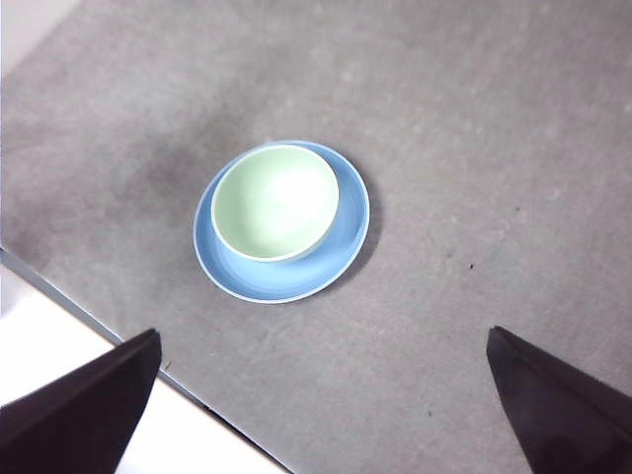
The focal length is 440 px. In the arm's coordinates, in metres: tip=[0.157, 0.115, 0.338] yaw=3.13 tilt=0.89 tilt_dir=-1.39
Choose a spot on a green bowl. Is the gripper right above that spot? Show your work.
Green bowl: at (275, 201)
Spot straight below the gripper: (405, 435)
Error right in the image ≈ -0.127 m
Error up in the image ≈ 0.245 m
Image right, in the arm's axes = (cos(yaw), sin(yaw)) = (cos(3.13), sin(3.13)) = (-1.000, 0.012)
Image up, in the arm's axes = (-sin(yaw), cos(yaw)) = (-0.012, -1.000)
Move = error right × image right + error up × image up = -0.127 × (-1.000, 0.012) + 0.245 × (-0.012, -1.000) = (0.124, -0.247) m
New position = tip + move = (0.157, 0.115) + (0.124, -0.247) = (0.281, -0.132) m
Distance to move = √(0.124² + (-0.247)²) = 0.276 m
Lined up (within 0.02 m)? 0.276 ≥ 0.02, so no
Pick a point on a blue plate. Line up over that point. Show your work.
Blue plate: at (258, 281)
Spot straight below the gripper: (405, 435)
Error right in the image ≈ -0.144 m
Error up in the image ≈ 0.150 m
Image right, in the arm's axes = (cos(yaw), sin(yaw)) = (cos(3.13), sin(3.13)) = (-1.000, 0.012)
Image up, in the arm's axes = (-sin(yaw), cos(yaw)) = (-0.012, -1.000)
Move = error right × image right + error up × image up = -0.144 × (-1.000, 0.012) + 0.150 × (-0.012, -1.000) = (0.142, -0.152) m
New position = tip + move = (0.157, 0.115) + (0.142, -0.152) = (0.299, -0.037) m
Distance to move = √(0.142² + (-0.152)²) = 0.208 m
Lined up before the move (within 0.02 m)? 0.208 ≥ 0.02, so no
